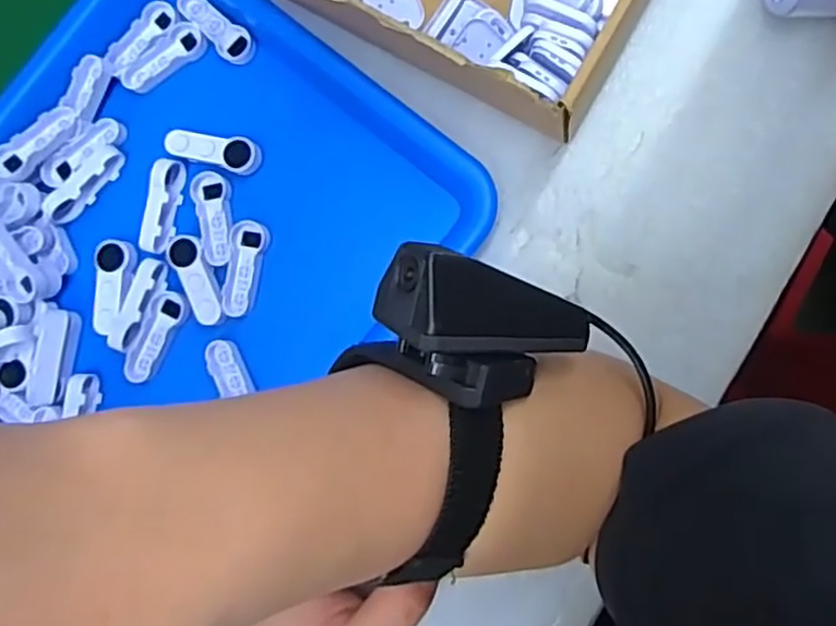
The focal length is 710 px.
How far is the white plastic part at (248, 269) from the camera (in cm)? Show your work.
Edge pixels: (252, 220), (236, 318)
Physical span ≈ 5.4 cm
Span in pixels = √((252 - 236)² + (318 - 220)²) = 99 px
Distance from the camera = focal length × physical span / span in pixels = 710 × 5.4 / 99 = 38.7 cm
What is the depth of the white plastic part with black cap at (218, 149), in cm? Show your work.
Edge pixels: (165, 135), (260, 162)
Physical span ≈ 5.4 cm
Span in pixels = √((260 - 165)² + (162 - 135)²) = 99 px
Distance from the camera = focal length × physical span / span in pixels = 710 × 5.4 / 99 = 38.7 cm
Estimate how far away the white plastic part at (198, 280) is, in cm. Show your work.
Edge pixels: (176, 236), (215, 324)
Physical span ≈ 5.2 cm
Span in pixels = √((215 - 176)² + (324 - 236)²) = 96 px
Distance from the camera = focal length × physical span / span in pixels = 710 × 5.2 / 96 = 38.5 cm
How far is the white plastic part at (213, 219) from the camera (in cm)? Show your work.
Edge pixels: (210, 170), (210, 265)
Physical span ≈ 5.2 cm
Span in pixels = 265 - 170 = 95 px
Distance from the camera = focal length × physical span / span in pixels = 710 × 5.2 / 95 = 38.9 cm
